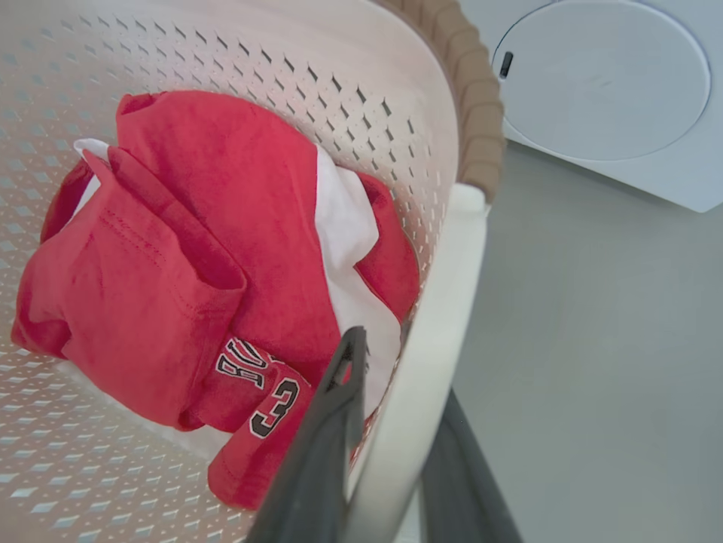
> am i right that the surface at 572,21 is further from camera than the surface at 591,186
(A) Yes (B) No
B
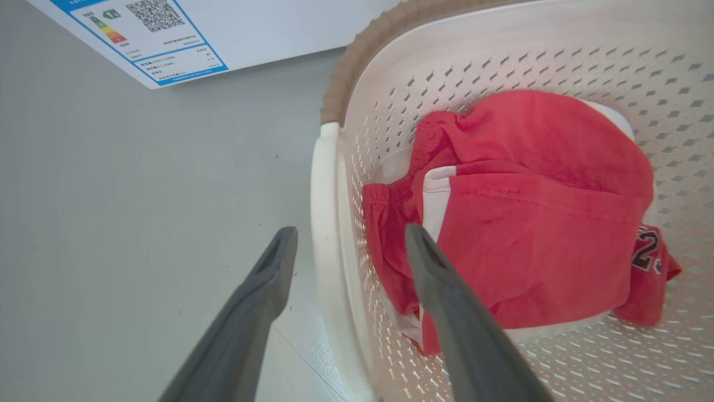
> am i right that the surface at 227,341 is further from camera than the surface at 382,121
(A) No (B) Yes
A
